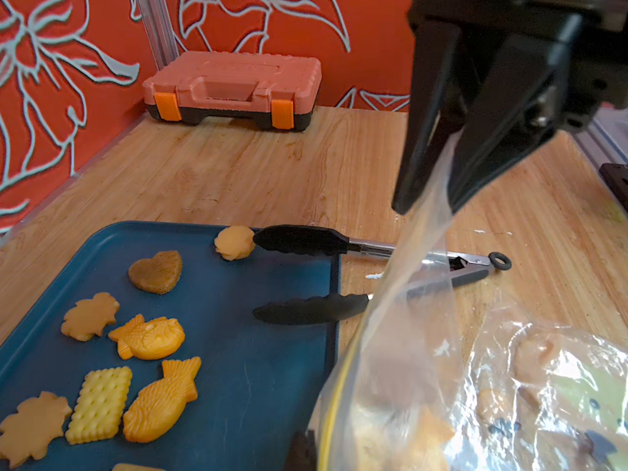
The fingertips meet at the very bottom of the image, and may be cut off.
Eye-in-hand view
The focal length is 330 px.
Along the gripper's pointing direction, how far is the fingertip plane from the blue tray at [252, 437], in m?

roughly 0.092 meters

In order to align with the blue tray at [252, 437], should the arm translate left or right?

left

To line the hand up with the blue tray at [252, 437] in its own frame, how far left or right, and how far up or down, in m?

0.048 meters to the left, 0.118 meters down

